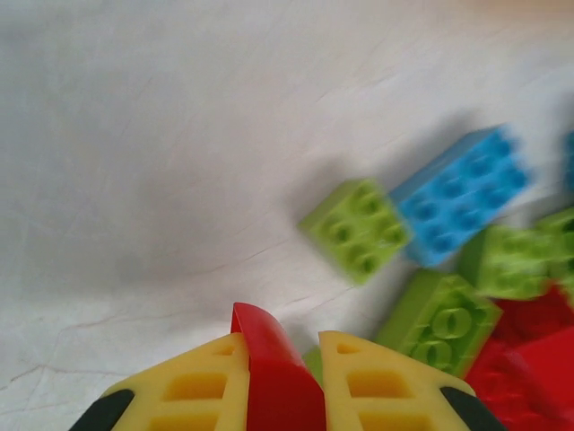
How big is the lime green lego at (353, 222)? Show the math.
Actual size ≈ 3.5 cm
Edge pixels: (328, 196), (388, 260)
Size in the image = √((388 − 328)² + (260 − 196)²) = 88 px
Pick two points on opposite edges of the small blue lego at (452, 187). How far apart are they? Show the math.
Actual size ≈ 3.5 cm
Edge pixels: (432, 161), (483, 226)
Size in the image = √((483 − 432)² + (226 − 161)²) = 83 px
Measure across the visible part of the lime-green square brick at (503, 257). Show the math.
Actual size ≈ 3.2 cm
Edge pixels: (499, 297), (507, 226)
Size in the image = √((507 − 499)² + (297 − 226)²) = 71 px
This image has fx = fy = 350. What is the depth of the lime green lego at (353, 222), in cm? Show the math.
Depth = focal length × actual size ÷ size in the image = 350 × 3.5 ÷ 88 = 13.9 cm
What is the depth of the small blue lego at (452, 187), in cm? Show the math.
Depth = focal length × actual size ÷ size in the image = 350 × 3.5 ÷ 83 = 14.8 cm
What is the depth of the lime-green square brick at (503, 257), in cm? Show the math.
Depth = focal length × actual size ÷ size in the image = 350 × 3.2 ÷ 71 = 15.8 cm
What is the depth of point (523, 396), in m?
0.16
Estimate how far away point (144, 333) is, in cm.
13.6
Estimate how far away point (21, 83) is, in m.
0.12
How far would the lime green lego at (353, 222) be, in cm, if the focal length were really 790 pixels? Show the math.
Depth = focal length × actual size ÷ size in the image = 790 × 3.5 ÷ 88 = 31.4 cm
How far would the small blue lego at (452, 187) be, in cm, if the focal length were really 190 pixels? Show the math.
Depth = focal length × actual size ÷ size in the image = 190 × 3.5 ÷ 83 = 8.0 cm
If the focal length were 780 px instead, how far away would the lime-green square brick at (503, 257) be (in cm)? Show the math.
Depth = focal length × actual size ÷ size in the image = 780 × 3.2 ÷ 71 = 35.2 cm
